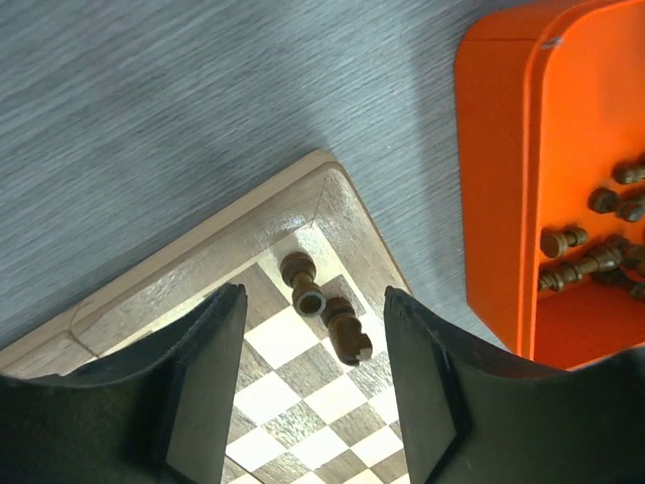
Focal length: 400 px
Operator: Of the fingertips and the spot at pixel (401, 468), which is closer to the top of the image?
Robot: The fingertips are closer to the top edge than the spot at pixel (401, 468).
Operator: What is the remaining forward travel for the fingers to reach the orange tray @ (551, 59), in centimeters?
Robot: Estimated 5.4 centimeters.
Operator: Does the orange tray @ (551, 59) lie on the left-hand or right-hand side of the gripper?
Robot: Going by the photo, right.
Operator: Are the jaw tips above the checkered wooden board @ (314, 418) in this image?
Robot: Yes.
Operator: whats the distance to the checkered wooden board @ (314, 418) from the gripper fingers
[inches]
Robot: Estimated at 5.0 inches.
